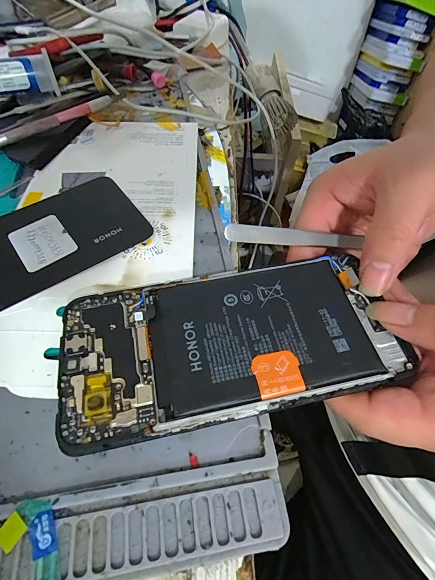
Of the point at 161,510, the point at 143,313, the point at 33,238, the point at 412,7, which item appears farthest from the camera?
the point at 412,7

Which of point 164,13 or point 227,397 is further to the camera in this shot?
point 164,13

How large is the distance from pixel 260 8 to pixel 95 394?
1.04 meters

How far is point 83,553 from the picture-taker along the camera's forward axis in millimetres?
117

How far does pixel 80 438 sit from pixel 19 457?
32mm

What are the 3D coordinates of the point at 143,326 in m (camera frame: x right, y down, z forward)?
(-0.037, 0.018, 0.156)

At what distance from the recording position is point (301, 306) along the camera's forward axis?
0.16m

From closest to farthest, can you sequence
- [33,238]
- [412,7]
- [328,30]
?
1. [33,238]
2. [412,7]
3. [328,30]

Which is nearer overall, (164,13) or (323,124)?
(164,13)

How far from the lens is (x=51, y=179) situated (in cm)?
22.9

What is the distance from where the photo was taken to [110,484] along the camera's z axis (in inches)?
4.98

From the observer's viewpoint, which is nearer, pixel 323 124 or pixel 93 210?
pixel 93 210

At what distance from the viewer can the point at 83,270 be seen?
18.0 centimetres

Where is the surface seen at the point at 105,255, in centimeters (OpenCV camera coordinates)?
(-6.6, -2.0, 18.5)

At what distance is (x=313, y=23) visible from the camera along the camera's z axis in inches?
33.00

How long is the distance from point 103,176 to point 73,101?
108mm

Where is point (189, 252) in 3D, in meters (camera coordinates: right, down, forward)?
(-0.017, -0.023, 0.192)

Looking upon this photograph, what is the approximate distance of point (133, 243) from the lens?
19.1cm

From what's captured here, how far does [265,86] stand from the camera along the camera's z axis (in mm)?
400

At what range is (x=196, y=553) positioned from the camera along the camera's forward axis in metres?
0.12

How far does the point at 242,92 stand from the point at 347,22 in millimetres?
749

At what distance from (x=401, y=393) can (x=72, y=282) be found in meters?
0.17
